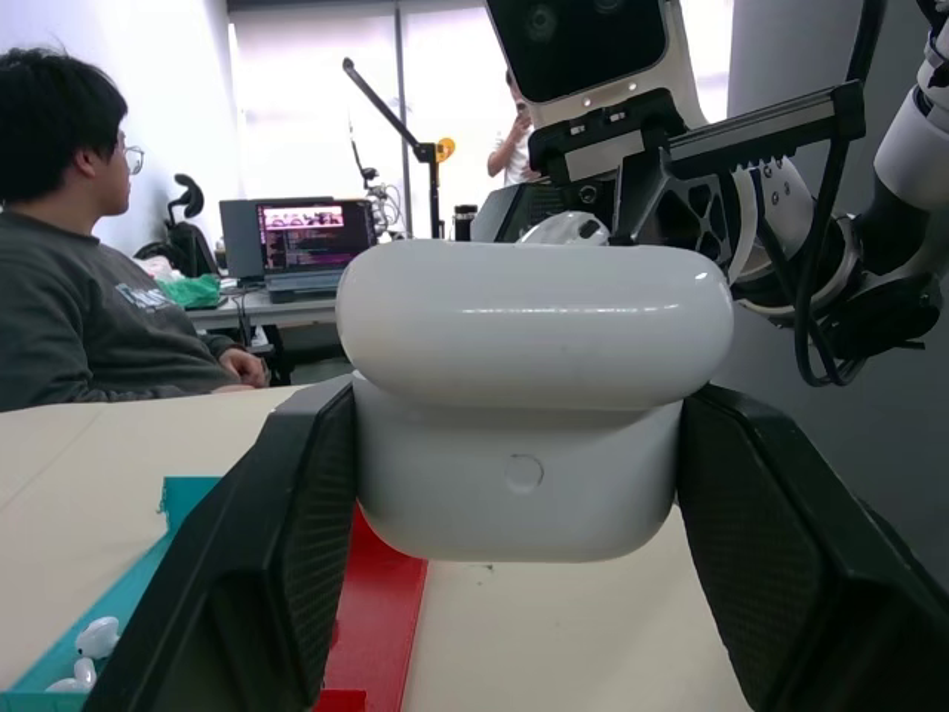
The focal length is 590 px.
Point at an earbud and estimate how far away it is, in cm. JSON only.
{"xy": [97, 641], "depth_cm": 25.2}
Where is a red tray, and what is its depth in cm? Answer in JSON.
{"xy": [380, 656], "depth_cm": 27.8}
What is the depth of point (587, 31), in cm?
15.3
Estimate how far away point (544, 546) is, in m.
0.091
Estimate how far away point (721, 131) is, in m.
0.147
